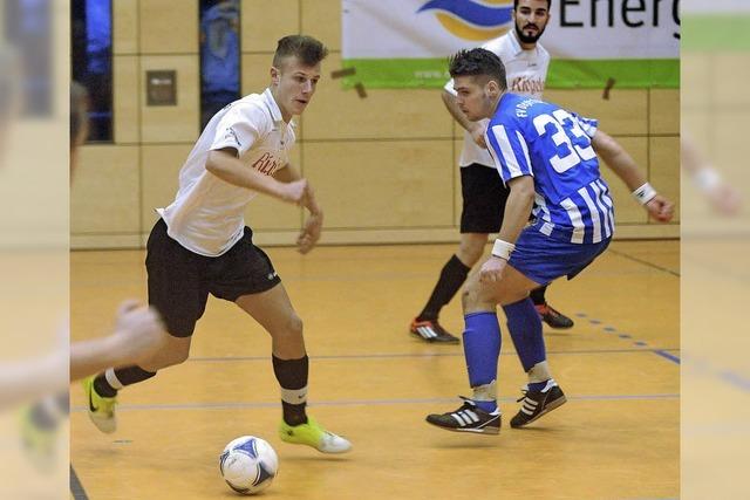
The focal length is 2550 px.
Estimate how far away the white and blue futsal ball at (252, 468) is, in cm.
800.0
